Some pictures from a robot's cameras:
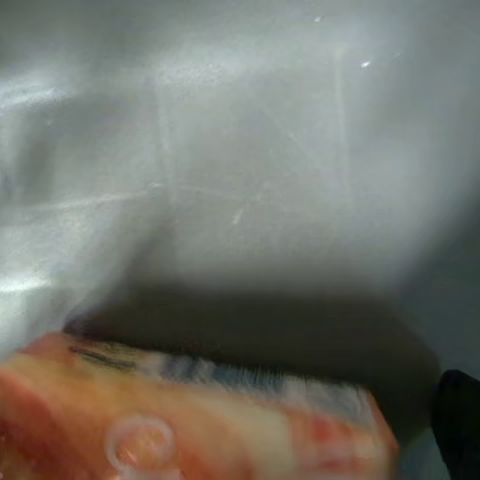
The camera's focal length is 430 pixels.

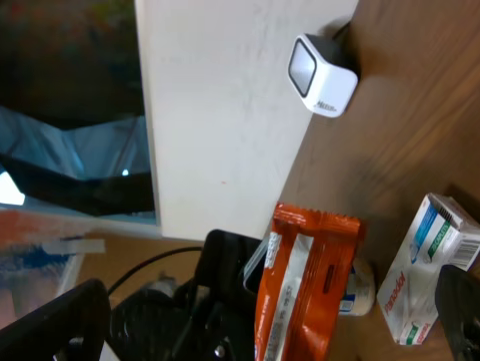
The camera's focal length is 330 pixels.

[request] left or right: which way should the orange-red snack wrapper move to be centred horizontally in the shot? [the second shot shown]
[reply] left
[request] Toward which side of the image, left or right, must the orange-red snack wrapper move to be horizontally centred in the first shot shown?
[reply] right
